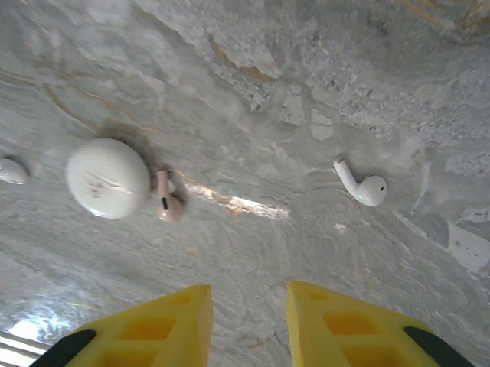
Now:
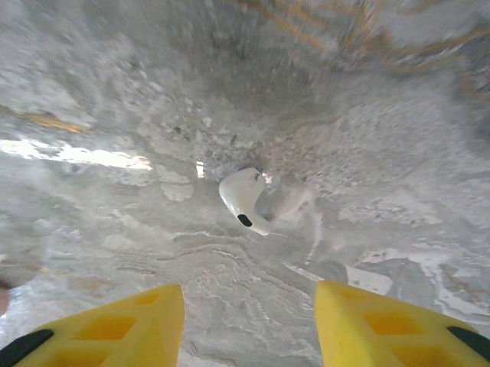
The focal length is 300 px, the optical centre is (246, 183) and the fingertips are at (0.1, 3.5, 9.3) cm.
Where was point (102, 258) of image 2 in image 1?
[252, 185]
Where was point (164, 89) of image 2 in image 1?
[330, 54]
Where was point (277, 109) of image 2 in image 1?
[404, 70]
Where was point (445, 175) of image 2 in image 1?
out of view
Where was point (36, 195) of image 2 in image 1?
[227, 126]
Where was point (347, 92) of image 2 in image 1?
[460, 58]
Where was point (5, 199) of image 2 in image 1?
[207, 127]
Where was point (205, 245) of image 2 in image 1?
[331, 183]
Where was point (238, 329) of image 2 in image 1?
[340, 279]
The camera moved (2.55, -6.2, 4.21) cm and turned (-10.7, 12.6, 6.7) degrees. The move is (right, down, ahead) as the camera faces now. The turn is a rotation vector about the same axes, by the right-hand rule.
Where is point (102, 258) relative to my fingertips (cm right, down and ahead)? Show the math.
In image 1: (252, 185)
Lens distortion: small
With the camera's turn undone = (252, 185) rotated by (10.7, -12.6, -6.7) degrees = (182, 131)
Parallax in y = 131 - 258 = -127 px
Pixels from centre = 131 - 183 = -52 px
Depth = (focal length × move down - pixels from centre × move ahead) / parallax = (300 × (-6.2) - (-52) × 4.21) / (-127) = (-1860 - (-218.92)) / (-127) = -1641.08 / (-127) = 12.9 cm
Right of the camera = (x - centre x) × depth / focal length = (102 - 246) × 12.9 / 300 = -6.2 cm
Down from the camera = (y - centre y) × depth / focal length = (258 - 183) × 12.9 / 300 = 3.2 cm
From the fingertips = (right, down, depth) - fingertips = (-6.2, 3.2, 12.9) - (0.1, 3.5, 9.3) = (-6.3, -0.3, 3.6) cm
Would closing now pinch that exact spot? no
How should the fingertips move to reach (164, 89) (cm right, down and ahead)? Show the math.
In image 1: (330, 54)
Lens distortion: small
With the camera's turn undone = (330, 54) rotated by (10.7, -12.6, -6.7) degrees = (247, -19)
Parallax in y = -19 - 89 = -108 px
Pixels from centre = -19 - 183 = -202 px
Depth = (focal length × move down - pixels from centre × move ahead) / parallax = (300 × (-6.2) - (-202) × 4.21) / (-108) = (-1860 - (-850.42)) / (-108) = -1009.58 / (-108) = 9.3 cm
Right of the camera = (x - centre x) × depth / focal length = (164 - 246) × 9.3 / 300 = -2.5 cm
Down from the camera = (y - centre y) × depth / focal length = (89 - 183) × 9.3 / 300 = -2.9 cm
From the fingertips = (right, down, depth) - fingertips = (-2.5, -2.9, 9.3) - (0.1, 3.5, 9.3) = (-2.6, -6.4, 0.0) cm
Would closing now pinch that exact spot? no
